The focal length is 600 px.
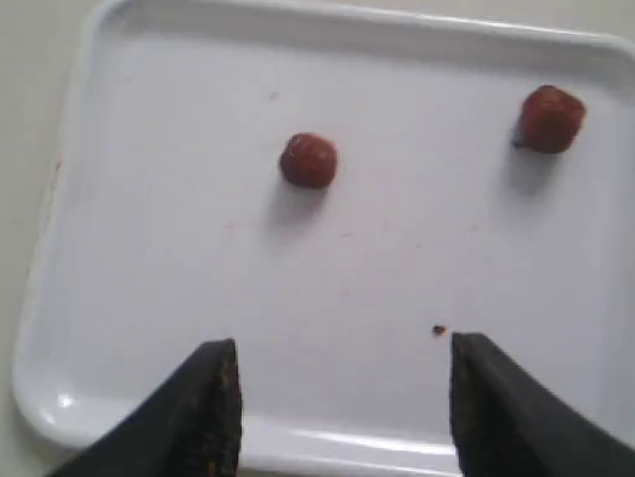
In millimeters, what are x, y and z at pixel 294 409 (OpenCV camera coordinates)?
(-10, 72, 253)

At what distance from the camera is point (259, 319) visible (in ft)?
0.843

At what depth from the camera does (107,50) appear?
271 mm

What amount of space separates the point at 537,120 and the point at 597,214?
5.1 centimetres

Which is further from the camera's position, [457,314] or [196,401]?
[457,314]

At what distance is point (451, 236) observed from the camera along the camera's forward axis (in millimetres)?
257

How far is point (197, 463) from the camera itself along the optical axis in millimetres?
91

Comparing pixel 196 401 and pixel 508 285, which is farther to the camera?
pixel 508 285

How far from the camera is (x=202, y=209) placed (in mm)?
263

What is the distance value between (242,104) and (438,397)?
152mm

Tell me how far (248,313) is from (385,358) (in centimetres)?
6.1

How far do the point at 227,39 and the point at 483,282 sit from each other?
156mm

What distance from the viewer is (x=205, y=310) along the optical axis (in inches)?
10.18

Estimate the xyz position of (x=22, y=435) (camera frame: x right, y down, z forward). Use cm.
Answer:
(-12.2, 8.1, 25.6)

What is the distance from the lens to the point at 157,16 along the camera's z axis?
0.269 meters

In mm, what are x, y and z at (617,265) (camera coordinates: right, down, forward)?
(127, 11, 252)

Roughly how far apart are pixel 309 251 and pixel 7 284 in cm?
12.9

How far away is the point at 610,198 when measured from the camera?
0.255 metres

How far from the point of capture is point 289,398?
0.254m

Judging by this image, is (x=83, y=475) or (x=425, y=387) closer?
(x=83, y=475)

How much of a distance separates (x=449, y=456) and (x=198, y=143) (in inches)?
6.71
